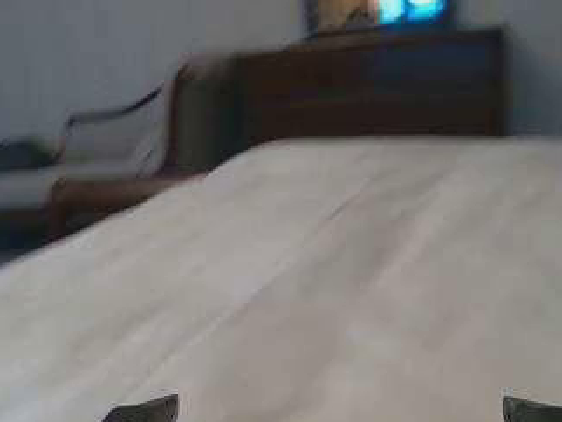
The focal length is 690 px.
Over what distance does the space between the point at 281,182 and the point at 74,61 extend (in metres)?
3.087

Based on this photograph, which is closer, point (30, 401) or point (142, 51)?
point (30, 401)

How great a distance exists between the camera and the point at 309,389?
40.8 centimetres

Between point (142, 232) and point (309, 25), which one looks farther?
point (309, 25)

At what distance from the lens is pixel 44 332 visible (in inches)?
21.64

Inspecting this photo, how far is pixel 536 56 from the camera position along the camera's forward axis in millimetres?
3121

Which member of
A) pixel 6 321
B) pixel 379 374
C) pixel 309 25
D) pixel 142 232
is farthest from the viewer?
pixel 309 25

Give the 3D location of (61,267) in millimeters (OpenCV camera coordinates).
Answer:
(-240, 63, 759)

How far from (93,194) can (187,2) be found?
7.055 ft

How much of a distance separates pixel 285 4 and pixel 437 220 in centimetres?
285.2

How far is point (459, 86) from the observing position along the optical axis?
277.8 centimetres

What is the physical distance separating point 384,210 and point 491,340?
39.2 cm

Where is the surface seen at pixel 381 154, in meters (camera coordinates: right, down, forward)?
(0.184, -0.103, 1.251)

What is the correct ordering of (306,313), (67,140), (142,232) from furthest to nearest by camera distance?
1. (67,140)
2. (142,232)
3. (306,313)

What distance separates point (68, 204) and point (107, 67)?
223.8cm

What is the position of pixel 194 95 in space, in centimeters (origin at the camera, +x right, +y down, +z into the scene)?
(-37.0, -49.8, 300.4)

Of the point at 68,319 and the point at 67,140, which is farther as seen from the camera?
the point at 67,140

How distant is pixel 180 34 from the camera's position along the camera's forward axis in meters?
3.622

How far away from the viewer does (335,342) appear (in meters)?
0.468

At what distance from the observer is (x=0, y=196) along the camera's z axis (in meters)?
3.326

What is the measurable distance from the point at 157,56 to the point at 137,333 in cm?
333.4

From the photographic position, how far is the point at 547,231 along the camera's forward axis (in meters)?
0.673

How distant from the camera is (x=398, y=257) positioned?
0.643 m
